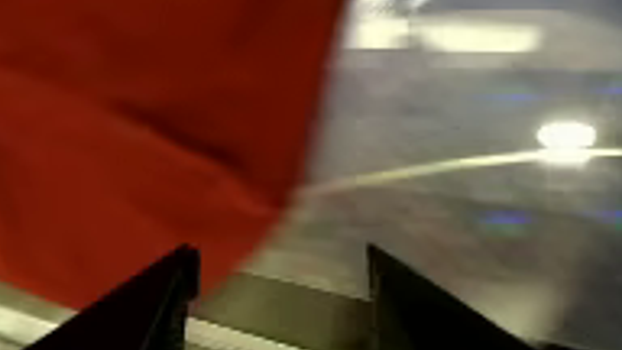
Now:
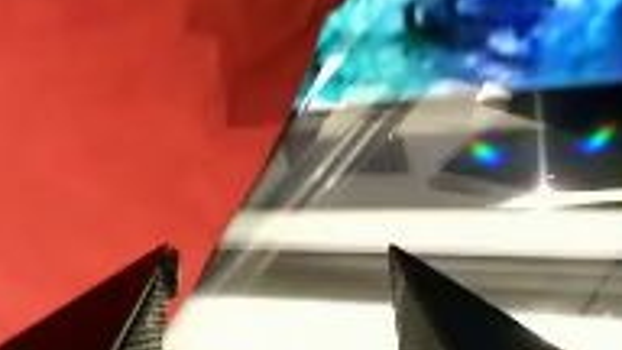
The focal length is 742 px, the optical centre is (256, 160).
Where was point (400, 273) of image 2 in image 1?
on the gripper
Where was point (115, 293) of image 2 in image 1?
on the gripper
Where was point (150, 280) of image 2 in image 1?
on the gripper
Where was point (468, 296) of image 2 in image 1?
on the gripper
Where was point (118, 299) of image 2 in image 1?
on the gripper
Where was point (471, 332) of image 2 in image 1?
on the gripper
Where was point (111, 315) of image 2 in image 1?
on the gripper
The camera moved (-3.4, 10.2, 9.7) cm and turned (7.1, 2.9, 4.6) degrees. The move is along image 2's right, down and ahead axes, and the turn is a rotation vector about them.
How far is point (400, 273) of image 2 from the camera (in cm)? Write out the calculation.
Match in image 1: it moves with the camera, so can't triangulate
Depth by eye ≈ 15.3 cm
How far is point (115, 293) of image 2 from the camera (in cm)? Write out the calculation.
Match in image 1: it moves with the camera, so can't triangulate
Depth by eye ≈ 13.8 cm
